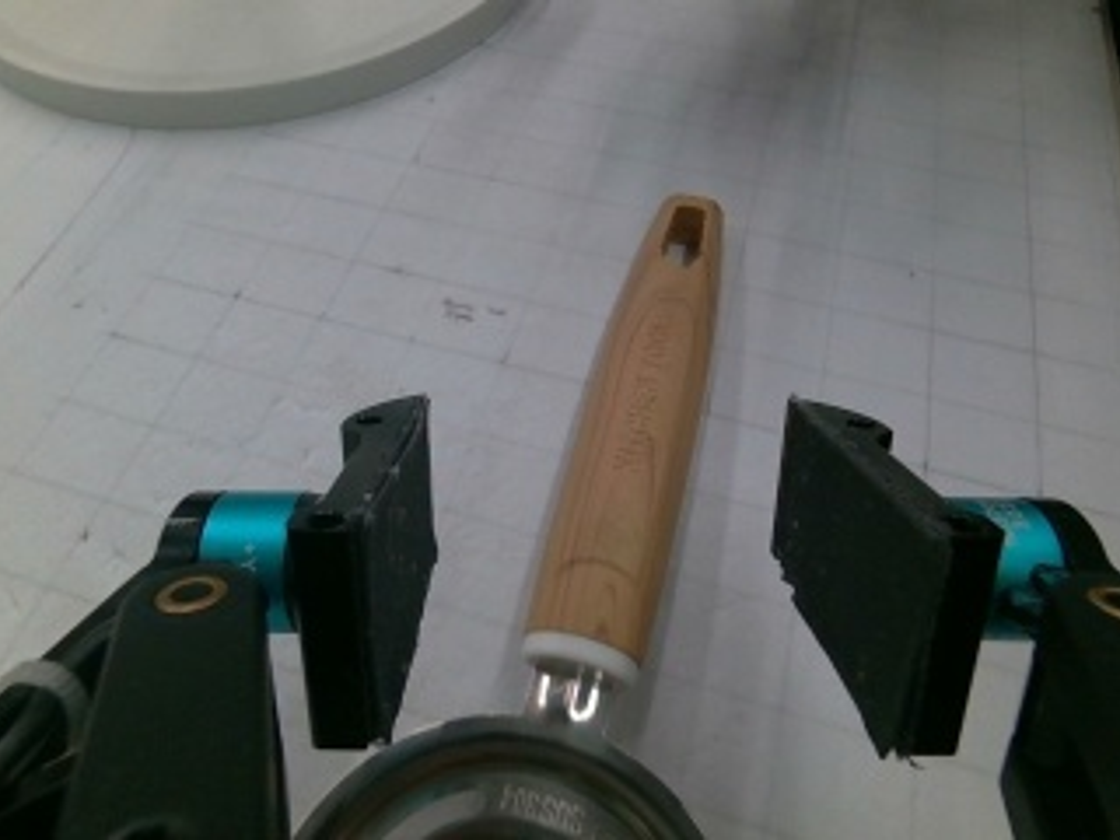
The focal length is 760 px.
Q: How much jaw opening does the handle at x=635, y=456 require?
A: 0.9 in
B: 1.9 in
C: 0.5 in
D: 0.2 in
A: A
